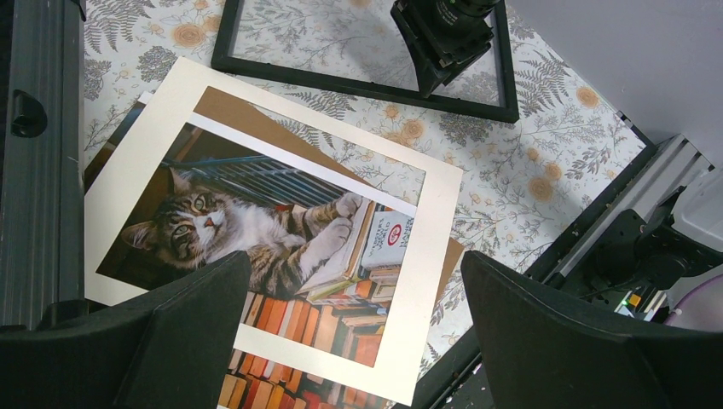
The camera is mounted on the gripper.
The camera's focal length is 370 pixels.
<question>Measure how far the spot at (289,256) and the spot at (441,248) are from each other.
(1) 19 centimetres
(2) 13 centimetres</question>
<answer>(1)</answer>
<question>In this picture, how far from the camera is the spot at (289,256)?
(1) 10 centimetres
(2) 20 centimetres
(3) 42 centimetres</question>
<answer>(3)</answer>
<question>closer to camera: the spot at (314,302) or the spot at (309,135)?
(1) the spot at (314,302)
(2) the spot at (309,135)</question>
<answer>(1)</answer>
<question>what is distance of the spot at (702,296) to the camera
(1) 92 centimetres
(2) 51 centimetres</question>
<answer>(2)</answer>
